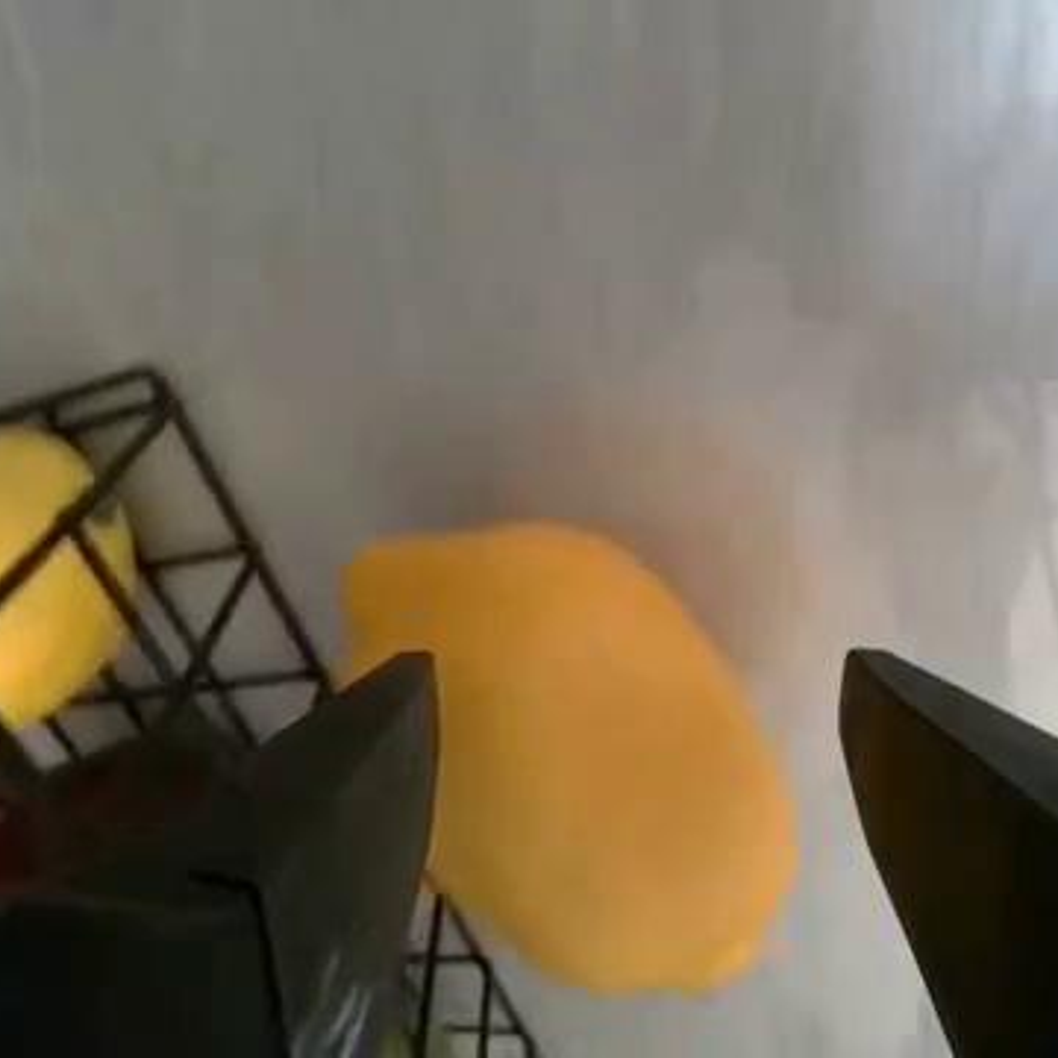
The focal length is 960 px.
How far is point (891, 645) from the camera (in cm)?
15.3
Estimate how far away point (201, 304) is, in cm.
14.8
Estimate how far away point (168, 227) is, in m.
0.14
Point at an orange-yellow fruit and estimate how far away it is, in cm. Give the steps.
Position in the image: (615, 812)
Edges: (485, 531), (672, 984)
Apparent span = sqrt((672 - 485)^2 + (984 - 531)^2) = 490 px
Physical span: about 6.4 cm
Distance = focal length * physical span / apparent span = 960 * 6.4 / 490 = 12.5 cm
